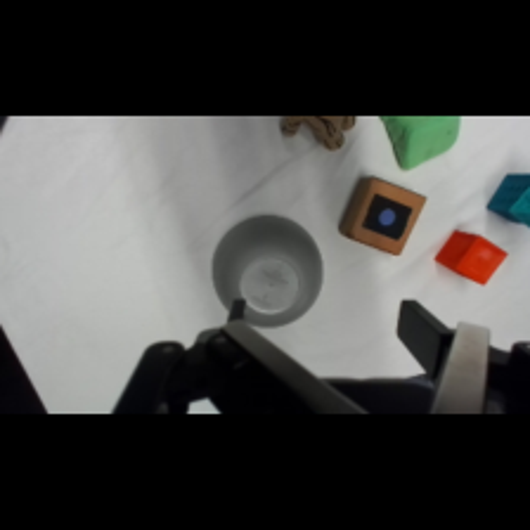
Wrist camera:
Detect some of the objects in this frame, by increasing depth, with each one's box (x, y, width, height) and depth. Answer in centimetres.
- green block: [381, 116, 80, 54]; 38.1 cm
- gray metal bowl: [213, 215, 111, 112]; 38.4 cm
- brown wooden block: [341, 177, 85, 79]; 40.8 cm
- teal block: [487, 175, 43, 50]; 41.7 cm
- red block: [435, 232, 74, 52]; 41.8 cm

